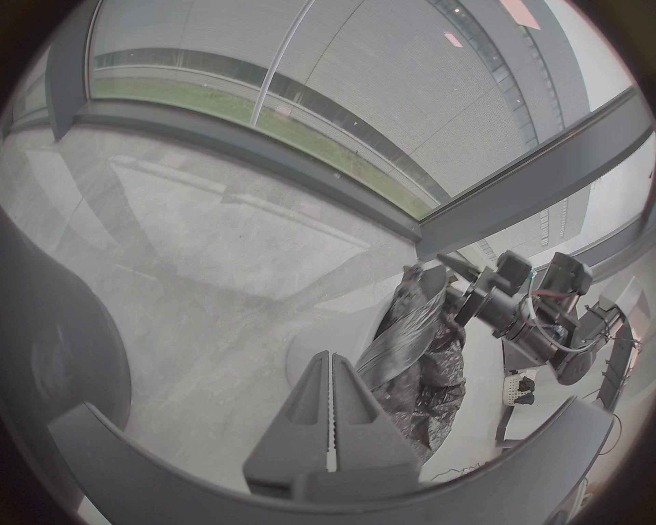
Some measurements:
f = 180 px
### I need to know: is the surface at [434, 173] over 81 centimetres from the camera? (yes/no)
no

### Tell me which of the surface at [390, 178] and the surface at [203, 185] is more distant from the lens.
the surface at [390, 178]

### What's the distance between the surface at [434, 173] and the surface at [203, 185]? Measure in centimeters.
66.8 centimetres

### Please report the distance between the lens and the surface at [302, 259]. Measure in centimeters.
40.7 centimetres

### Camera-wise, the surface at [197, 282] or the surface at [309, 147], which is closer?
the surface at [197, 282]

